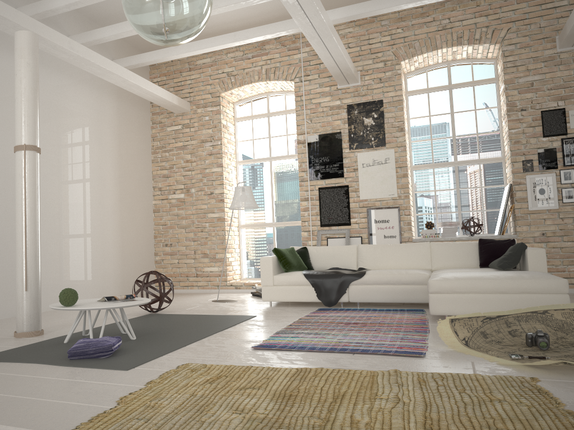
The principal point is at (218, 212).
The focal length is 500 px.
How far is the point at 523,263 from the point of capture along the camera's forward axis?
5739 mm

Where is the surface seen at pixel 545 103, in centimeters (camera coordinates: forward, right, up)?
(726, 476, 159)

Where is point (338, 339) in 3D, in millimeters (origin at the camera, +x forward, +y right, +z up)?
(4147, 1002, -1056)

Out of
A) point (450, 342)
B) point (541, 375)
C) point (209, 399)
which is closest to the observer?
point (209, 399)

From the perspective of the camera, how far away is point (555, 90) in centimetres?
722

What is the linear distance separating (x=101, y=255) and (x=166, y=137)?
9.33 feet

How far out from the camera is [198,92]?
965 cm

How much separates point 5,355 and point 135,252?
5.31 meters

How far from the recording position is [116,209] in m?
8.83

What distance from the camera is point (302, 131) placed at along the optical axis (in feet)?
28.7

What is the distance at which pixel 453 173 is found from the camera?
27.4 feet

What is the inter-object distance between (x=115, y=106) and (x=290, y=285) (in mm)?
4695

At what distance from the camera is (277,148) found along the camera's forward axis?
9658 mm

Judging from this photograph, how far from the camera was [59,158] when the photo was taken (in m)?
7.60

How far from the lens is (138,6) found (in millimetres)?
2572

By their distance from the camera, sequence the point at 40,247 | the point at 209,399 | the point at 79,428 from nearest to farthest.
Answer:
the point at 79,428
the point at 209,399
the point at 40,247

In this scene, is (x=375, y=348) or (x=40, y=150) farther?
(x=40, y=150)

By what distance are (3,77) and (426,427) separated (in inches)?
257

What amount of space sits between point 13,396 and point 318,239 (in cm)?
633

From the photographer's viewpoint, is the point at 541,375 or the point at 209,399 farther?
the point at 541,375

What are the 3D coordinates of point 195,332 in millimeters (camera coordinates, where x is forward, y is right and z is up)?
(4755, -217, -1142)

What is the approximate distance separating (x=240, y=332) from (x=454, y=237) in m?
4.55

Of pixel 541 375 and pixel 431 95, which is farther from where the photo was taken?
pixel 431 95
